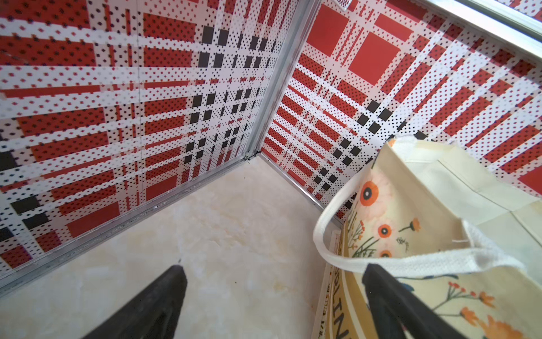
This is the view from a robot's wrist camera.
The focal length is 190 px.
the canvas bag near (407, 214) left-right offset from the fingertips: right: 0.128m
the white handle lateral side relative to the gripper: right
the canvas bag distance to camera: 0.183m
end effector to the white handle axial: 0.022m
